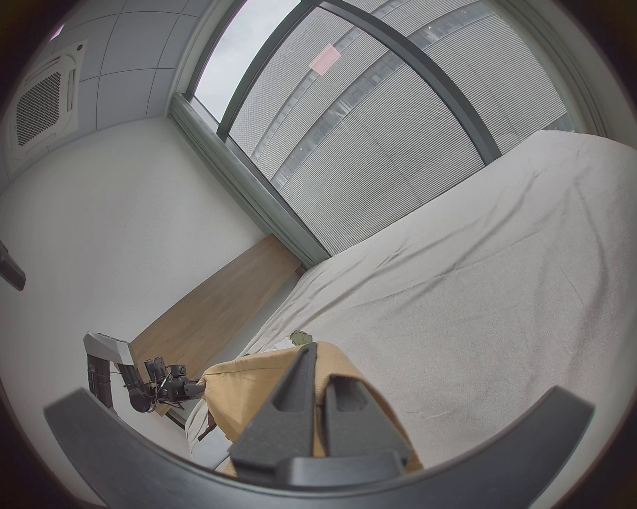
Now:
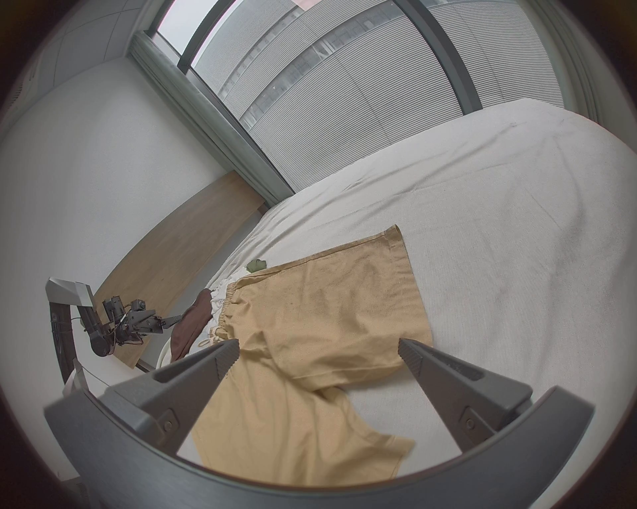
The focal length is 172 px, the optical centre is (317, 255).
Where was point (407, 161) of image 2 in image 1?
[442, 231]
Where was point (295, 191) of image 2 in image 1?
[330, 254]
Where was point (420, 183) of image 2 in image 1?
[459, 261]
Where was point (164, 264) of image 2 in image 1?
[205, 323]
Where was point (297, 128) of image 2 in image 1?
[330, 196]
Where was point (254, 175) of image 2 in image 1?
[292, 239]
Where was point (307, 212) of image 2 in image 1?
[349, 283]
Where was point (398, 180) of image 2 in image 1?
[437, 256]
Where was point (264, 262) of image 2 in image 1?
[310, 337]
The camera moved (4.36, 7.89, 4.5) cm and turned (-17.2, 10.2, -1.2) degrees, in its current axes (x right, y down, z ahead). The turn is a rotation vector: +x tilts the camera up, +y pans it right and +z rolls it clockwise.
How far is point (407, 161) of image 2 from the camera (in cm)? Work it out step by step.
In image 1: (442, 231)
Lens distortion: too large to triangulate
Depth ≈ 48.6 cm
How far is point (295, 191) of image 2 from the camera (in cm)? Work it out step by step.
In image 1: (330, 254)
Lens distortion: small
Corrected for the turn = (330, 254) rotated by (17.2, -10.2, 1.2) degrees = (300, 200)
Disparity in y = 200 - 191 = 9 px, too small to triangulate
Depth ≈ 139.5 cm
